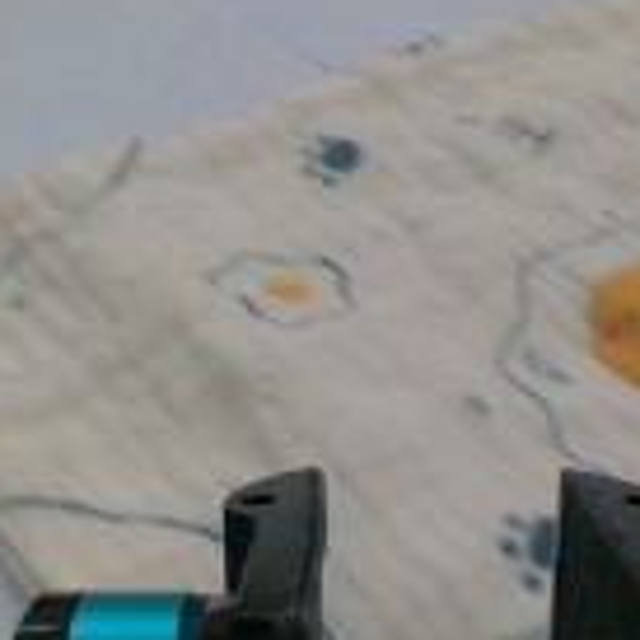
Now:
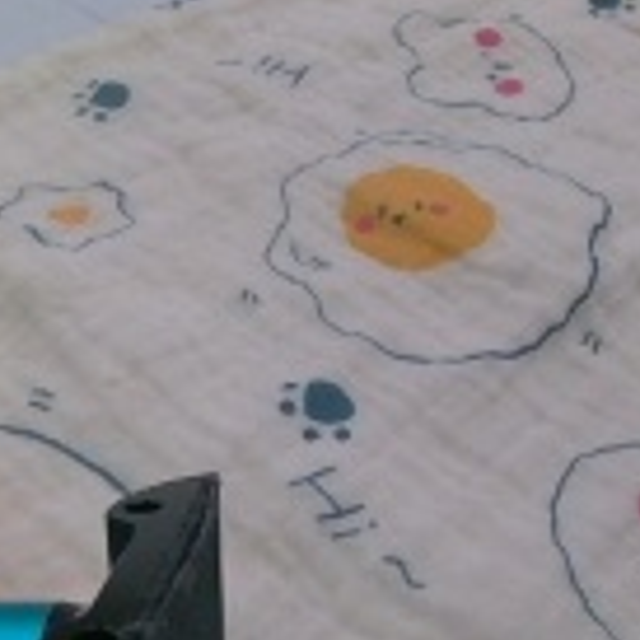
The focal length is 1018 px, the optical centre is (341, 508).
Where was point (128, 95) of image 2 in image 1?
[358, 156]
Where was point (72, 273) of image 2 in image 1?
[289, 365]
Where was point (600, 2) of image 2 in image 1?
out of view
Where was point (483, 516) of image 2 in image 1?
out of view
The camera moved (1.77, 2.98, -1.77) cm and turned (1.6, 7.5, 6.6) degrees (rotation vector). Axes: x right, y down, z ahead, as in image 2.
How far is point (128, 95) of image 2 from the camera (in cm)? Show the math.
Same point in image 1: (358, 156)
Lens distortion: small
With the camera's turn undone = (358, 156) rotated by (-1.6, -7.5, -6.6) degrees = (186, 193)
Parallax in y = 193 − 95 = 98 px
Pixels from centre = 193 − 508 = -315 px
Depth = (focal length × move down − pixels from centre × move ahead) / parallax = (1018 × 2.98 − (-315) × (-1.77)) / 98 = (3033.64 − 557.55) / 98 = 2476.09 / 98 = 25.3 cm
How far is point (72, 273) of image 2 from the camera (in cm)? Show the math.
Same point in image 1: (289, 365)
Lens distortion: small
With the camera's turn undone = (289, 365) rotated by (-1.6, -7.5, -6.6) degrees = (140, 407)
Parallax in y = 407 − 273 = 134 px
Pixels from centre = 407 − 508 = -101 px
Depth = (focal length × move down − pixels from centre × move ahead) / parallax = (1018 × 2.98 − (-101) × (-1.77)) / 134 = (3033.64 − 178.77) / 134 = 2854.87 / 134 = 21.3 cm
